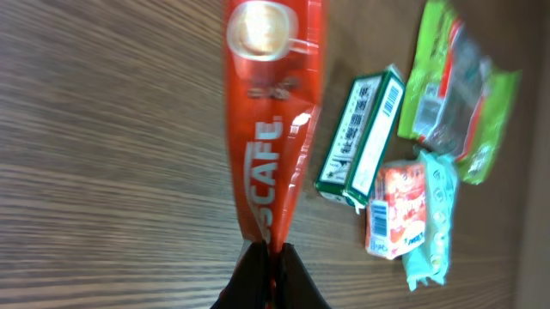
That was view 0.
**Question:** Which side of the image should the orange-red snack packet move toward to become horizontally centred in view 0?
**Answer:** Left.

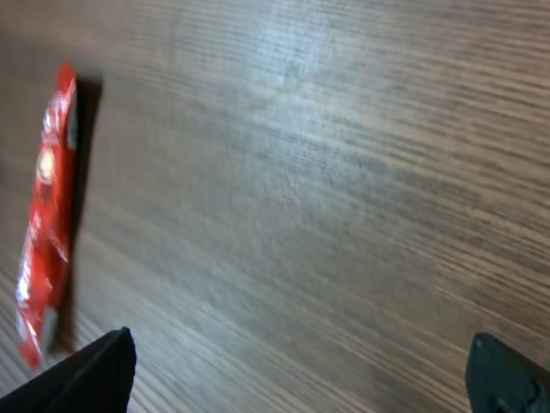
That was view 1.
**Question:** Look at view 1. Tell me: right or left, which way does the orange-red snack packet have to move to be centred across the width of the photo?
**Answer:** Right.

